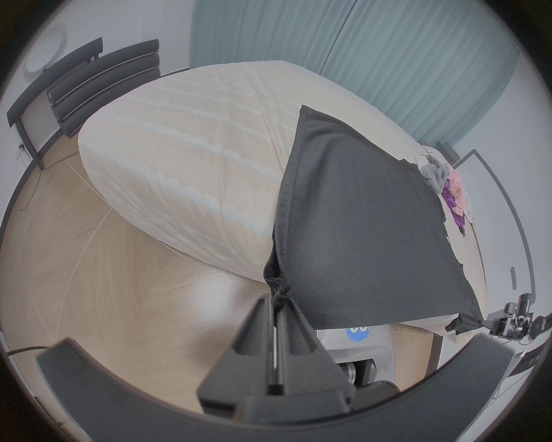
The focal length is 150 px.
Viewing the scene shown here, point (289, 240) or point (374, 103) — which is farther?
point (374, 103)

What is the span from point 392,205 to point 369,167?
0.336 ft

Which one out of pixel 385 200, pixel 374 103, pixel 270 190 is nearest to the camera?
pixel 270 190

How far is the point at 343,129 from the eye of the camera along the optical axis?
33.2 centimetres

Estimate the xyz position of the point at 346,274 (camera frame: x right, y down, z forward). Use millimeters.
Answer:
(84, 62, 159)

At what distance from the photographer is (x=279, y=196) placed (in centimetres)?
18.4

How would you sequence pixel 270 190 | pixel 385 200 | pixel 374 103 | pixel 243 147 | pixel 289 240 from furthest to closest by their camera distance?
pixel 374 103, pixel 385 200, pixel 243 147, pixel 270 190, pixel 289 240

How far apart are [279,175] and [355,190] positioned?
139 mm

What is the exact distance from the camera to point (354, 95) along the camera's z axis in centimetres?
82.7

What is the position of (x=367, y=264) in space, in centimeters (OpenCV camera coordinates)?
(12.1, 5.6, 17.3)

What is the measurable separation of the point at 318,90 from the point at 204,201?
0.728 metres

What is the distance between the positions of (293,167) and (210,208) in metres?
0.130

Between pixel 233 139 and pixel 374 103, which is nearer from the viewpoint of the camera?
pixel 233 139

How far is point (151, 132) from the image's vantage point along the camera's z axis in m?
0.173

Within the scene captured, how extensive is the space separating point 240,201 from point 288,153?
0.123 meters

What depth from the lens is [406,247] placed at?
21.0 centimetres

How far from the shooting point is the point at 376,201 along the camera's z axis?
23.4cm

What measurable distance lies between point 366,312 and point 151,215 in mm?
359

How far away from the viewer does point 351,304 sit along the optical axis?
0.475 feet

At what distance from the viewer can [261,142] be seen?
0.224 metres

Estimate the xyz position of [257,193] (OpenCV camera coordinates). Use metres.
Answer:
(-0.022, -0.033, 0.177)

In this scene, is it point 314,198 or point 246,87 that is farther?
point 246,87

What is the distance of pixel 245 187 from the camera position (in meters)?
0.175
